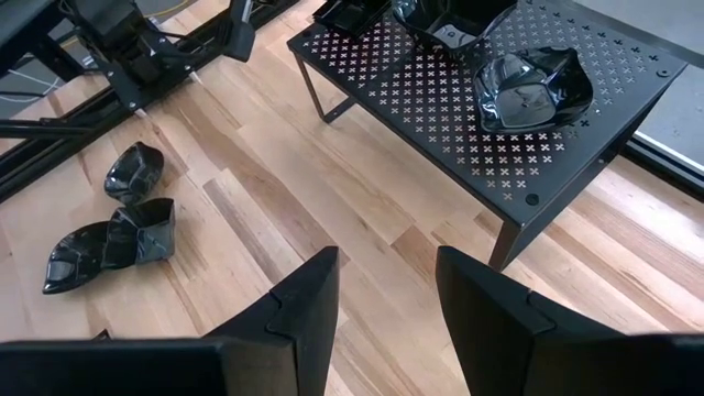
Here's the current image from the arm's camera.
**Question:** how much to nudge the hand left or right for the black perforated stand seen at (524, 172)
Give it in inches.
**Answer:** Roughly 4.8 inches right for the black perforated stand seen at (524, 172).

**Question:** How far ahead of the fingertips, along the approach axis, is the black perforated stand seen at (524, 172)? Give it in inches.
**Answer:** 7.0 inches along the approach axis.

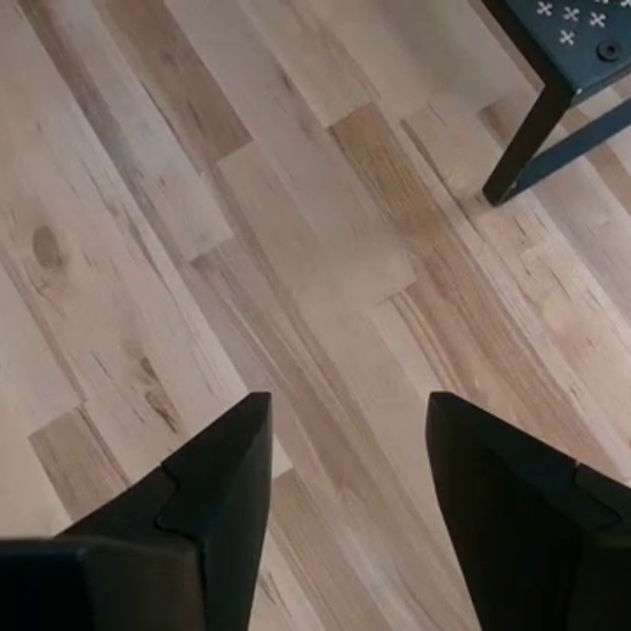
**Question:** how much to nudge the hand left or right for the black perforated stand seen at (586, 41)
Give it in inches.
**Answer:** Roughly 4.2 inches right for the black perforated stand seen at (586, 41).

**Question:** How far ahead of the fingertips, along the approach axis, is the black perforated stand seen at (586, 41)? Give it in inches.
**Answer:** 6.5 inches along the approach axis.

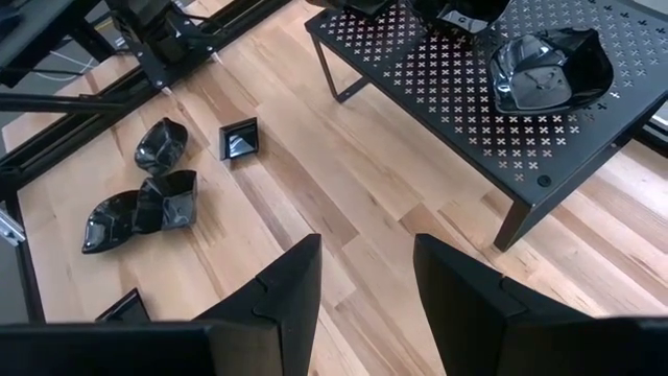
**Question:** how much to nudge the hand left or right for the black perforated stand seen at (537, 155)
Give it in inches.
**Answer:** Roughly 5.8 inches right for the black perforated stand seen at (537, 155).

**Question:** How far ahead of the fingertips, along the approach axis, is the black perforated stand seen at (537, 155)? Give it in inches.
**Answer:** 6.6 inches along the approach axis.

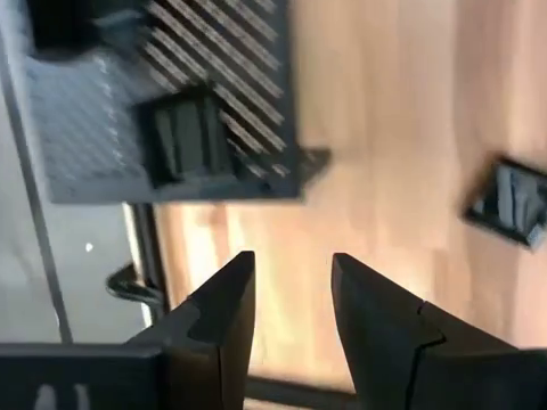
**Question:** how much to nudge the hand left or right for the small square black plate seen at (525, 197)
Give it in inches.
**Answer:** Roughly 8.0 inches right for the small square black plate seen at (525, 197).

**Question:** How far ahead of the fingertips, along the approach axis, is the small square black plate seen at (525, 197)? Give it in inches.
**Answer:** 7.5 inches along the approach axis.

